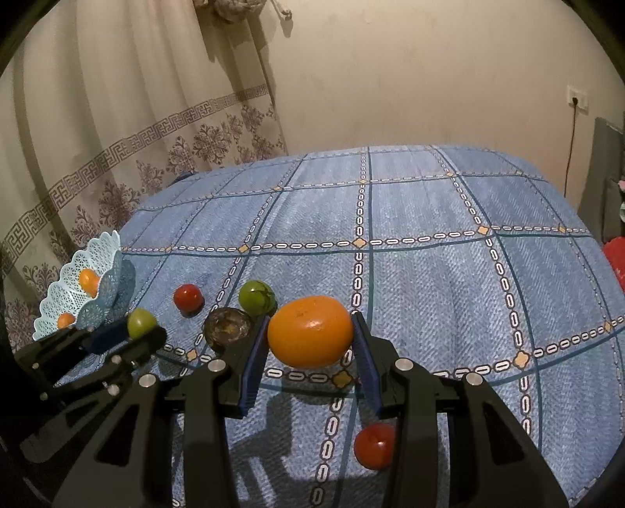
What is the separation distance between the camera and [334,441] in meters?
0.111

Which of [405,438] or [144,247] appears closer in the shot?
[405,438]

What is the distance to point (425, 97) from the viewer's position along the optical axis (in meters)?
0.731

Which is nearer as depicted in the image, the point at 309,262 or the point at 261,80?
the point at 309,262

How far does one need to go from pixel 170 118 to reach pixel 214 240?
0.507 m

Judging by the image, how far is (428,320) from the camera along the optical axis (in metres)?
0.153

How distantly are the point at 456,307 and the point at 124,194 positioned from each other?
62.8 centimetres

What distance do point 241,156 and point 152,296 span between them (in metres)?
0.820

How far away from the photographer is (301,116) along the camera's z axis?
3.098ft

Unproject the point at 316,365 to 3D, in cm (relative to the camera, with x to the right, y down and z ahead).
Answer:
(0.3, 4.8, 10.1)

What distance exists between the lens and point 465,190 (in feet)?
0.795

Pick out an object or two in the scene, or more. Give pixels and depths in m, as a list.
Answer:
- patterned curtain [117, 164]: 0.383 m
- tablecloth [410, 219]: 0.234 m

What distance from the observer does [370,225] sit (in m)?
0.241

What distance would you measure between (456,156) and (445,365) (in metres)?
0.343

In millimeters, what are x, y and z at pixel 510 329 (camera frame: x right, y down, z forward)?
(142, 51, 122)

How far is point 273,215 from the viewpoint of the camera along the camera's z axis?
294mm

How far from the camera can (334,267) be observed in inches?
8.38

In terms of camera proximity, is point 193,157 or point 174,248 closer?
point 174,248
